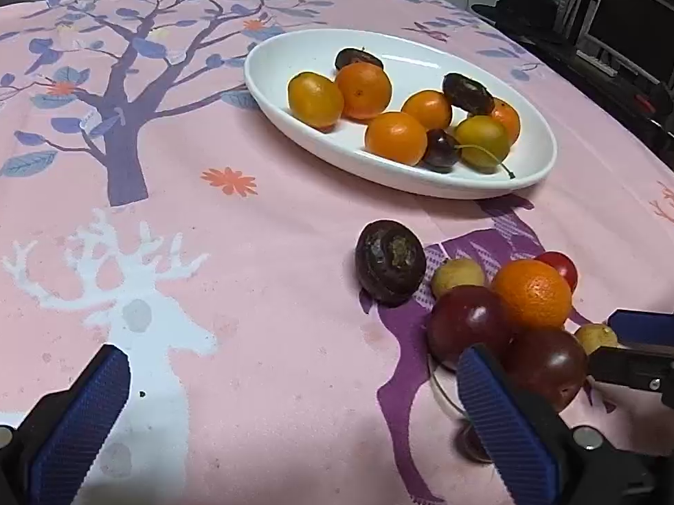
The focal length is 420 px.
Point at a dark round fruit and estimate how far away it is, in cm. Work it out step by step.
Pixel: (391, 264)
Opposite edges: (390, 220), (390, 305)
Span in the image = 305 − 220 = 85 px
Real span ≈ 4.0 cm
Distance from the camera = focal length × real span / span in the image = 420 × 4.0 / 85 = 19.8 cm
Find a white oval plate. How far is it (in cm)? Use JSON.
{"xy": [414, 66], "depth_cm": 39.4}
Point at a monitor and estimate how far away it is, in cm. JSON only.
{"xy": [620, 14], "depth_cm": 100.2}
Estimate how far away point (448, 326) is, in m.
0.164
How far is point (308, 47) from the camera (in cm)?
37.3
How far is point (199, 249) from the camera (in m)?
0.209
